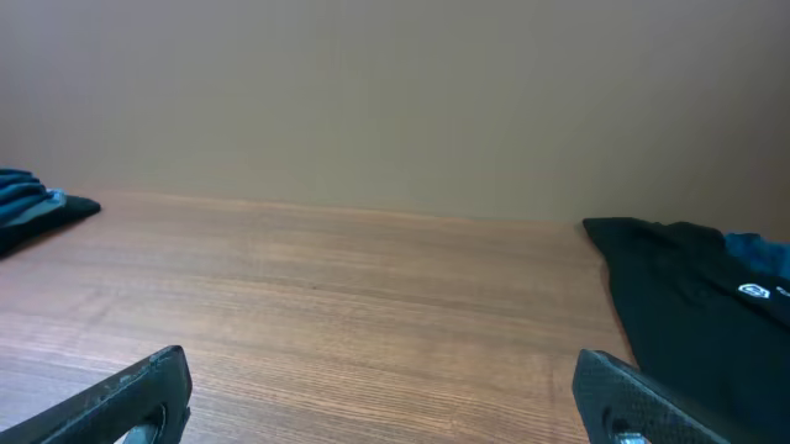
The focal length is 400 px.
[INFO] sideways offset of the cloth at (704, 308) from fingertips (cm; count right as positive): +30.1
[INFO] range to the cloth at (704, 308) (cm): 38.3
